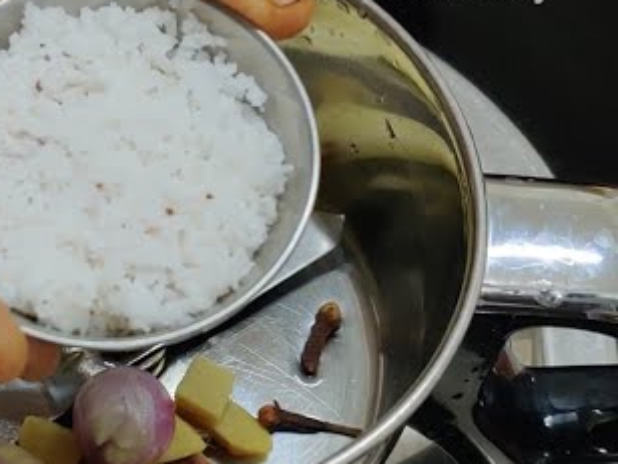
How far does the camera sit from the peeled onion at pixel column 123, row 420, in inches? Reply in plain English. From the lens, the peeled onion at pixel column 123, row 420 is about 12.4in away.
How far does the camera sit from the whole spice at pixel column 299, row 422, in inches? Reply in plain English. From the lens, the whole spice at pixel column 299, row 422 is about 13.6in away.
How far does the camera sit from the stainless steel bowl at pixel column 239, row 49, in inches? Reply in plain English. From the lens, the stainless steel bowl at pixel column 239, row 49 is about 13.2in away.
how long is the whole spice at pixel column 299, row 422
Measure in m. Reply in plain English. The longest side of the whole spice at pixel column 299, row 422 is approximately 0.021m.
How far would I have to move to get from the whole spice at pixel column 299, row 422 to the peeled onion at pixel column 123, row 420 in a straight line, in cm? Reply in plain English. The segment joining the whole spice at pixel column 299, row 422 and the peeled onion at pixel column 123, row 420 has a length of 4.7cm.
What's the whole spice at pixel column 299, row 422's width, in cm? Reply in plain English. A gripper closing on the whole spice at pixel column 299, row 422 needs an opening of about 0.4cm.
